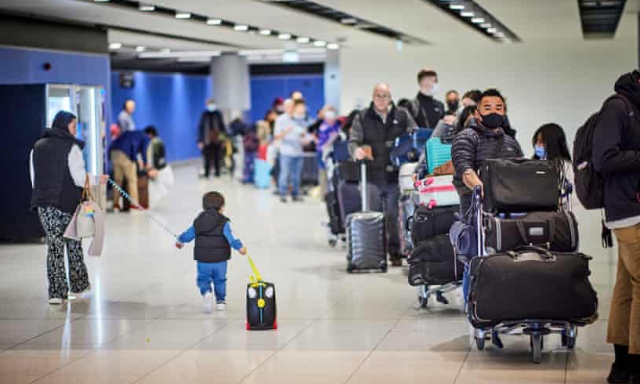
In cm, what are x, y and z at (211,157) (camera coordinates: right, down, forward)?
(-297, -93, 3021)

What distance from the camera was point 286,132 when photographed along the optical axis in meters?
20.3

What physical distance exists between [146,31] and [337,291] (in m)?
12.6

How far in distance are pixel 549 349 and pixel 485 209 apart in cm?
107

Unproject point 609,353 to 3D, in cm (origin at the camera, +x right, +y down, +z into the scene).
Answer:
(187, 105, 719)

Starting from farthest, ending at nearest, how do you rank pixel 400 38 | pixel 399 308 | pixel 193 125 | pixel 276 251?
1. pixel 193 125
2. pixel 400 38
3. pixel 276 251
4. pixel 399 308

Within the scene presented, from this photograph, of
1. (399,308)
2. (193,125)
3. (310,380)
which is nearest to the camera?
(310,380)

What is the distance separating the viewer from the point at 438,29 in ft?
69.8

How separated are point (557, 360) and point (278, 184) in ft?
55.7

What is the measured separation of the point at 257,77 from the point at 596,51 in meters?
21.0

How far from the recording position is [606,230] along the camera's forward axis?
708 centimetres

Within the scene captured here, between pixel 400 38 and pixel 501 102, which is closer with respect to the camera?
pixel 501 102

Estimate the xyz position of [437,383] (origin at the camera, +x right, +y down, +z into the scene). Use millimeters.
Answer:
(691, 1127, 6515)

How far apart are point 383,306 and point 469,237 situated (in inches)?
82.5

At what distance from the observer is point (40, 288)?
35.6 feet

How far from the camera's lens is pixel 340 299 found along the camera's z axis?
9750mm

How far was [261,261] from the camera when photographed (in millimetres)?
12541

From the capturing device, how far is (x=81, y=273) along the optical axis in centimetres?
1018

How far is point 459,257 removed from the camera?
761 centimetres

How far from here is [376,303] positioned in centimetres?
949

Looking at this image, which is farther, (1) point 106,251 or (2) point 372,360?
(1) point 106,251

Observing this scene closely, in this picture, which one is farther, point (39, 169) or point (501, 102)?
point (39, 169)

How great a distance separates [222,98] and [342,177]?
856 inches
